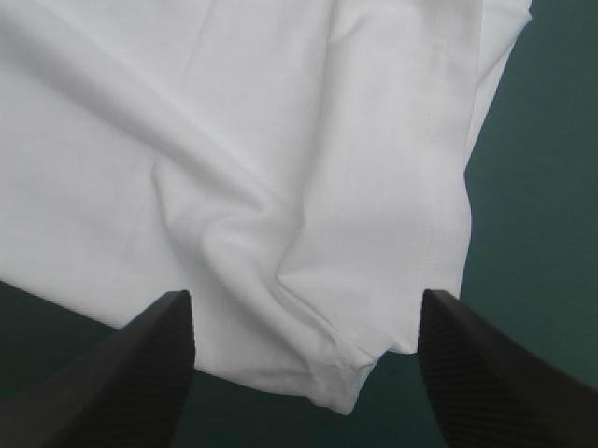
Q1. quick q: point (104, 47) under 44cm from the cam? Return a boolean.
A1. true

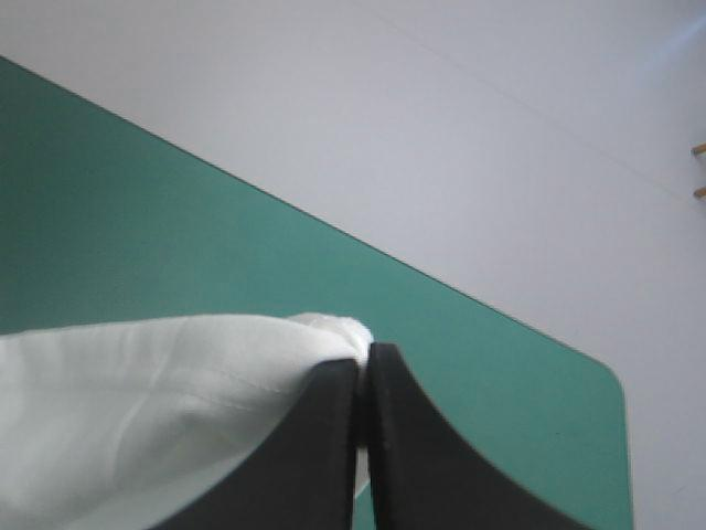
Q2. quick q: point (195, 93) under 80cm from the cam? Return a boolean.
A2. true

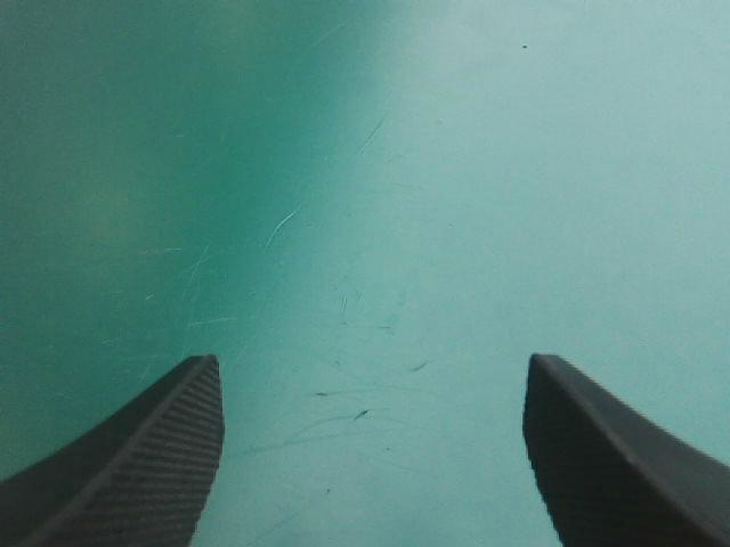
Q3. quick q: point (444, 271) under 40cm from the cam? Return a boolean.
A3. true

